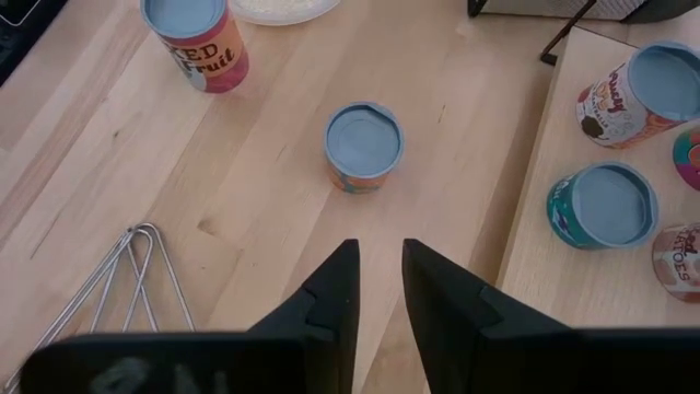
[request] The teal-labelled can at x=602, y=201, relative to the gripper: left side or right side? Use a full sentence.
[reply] To bring the tool in line with the teal-labelled can at x=602, y=201, nudge it right.
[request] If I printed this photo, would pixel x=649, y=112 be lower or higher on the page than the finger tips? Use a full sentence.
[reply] In the photo, pixel x=649, y=112 appears higher than the finger tips.
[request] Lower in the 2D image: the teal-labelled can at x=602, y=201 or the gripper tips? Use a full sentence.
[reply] The gripper tips are lower in the 2D image.
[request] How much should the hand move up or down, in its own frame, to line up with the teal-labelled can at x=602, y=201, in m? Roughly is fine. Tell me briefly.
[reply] Go 0.04 m down.
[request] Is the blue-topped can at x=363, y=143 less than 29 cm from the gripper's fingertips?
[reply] yep
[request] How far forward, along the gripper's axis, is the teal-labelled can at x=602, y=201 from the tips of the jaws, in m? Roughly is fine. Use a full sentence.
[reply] The forward offset of the teal-labelled can at x=602, y=201 from the gripper's fingertips along the gripper's pointing direction is 0.15 m.
